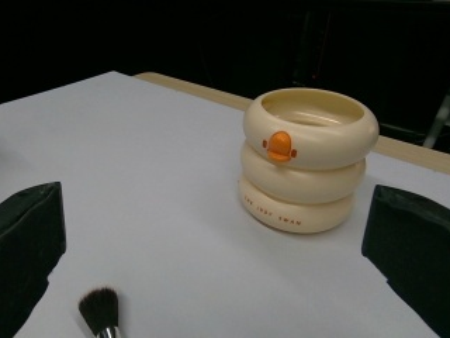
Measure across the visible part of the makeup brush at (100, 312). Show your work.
Physical span: about 2.3 cm
Edges: (82, 314), (117, 312)
Span in pixels = sqrt((117 - 82)^2 + (314 - 312)^2) = 35 px
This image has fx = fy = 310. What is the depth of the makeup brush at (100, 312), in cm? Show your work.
Depth = focal length * physical span / span in pixels = 310 * 2.3 / 35 = 20.4 cm
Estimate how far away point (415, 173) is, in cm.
32.4
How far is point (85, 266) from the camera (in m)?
0.243
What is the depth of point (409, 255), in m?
0.074
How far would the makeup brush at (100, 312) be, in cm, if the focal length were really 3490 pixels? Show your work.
Depth = focal length * physical span / span in pixels = 3490 * 2.3 / 35 = 229.3 cm
